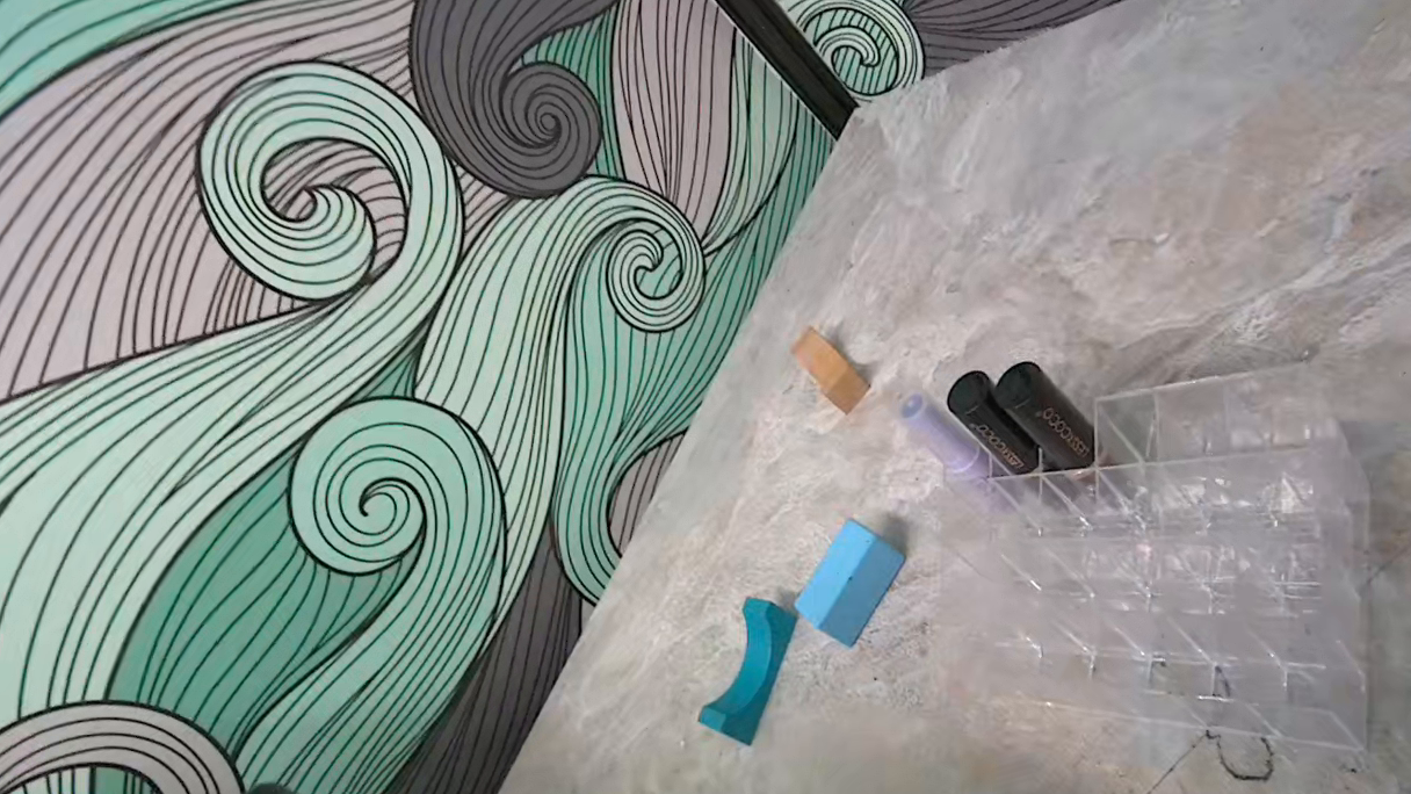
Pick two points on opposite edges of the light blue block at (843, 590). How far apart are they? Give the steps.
Actual size ~ 5.3 cm
Endpoints: (820, 629), (877, 537)
Size in pixels = sqrt((877 - 820)**2 + (629 - 537)**2) = 108 px
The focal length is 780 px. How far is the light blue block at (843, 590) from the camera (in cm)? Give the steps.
Depth = focal length * actual size / size in pixels = 780 * 5.3 / 108 = 38.3 cm
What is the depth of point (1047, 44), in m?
0.499
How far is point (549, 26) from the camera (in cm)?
65.4
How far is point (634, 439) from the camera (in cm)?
72.1
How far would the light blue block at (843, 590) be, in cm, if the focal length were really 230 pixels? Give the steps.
Depth = focal length * actual size / size in pixels = 230 * 5.3 / 108 = 11.3 cm
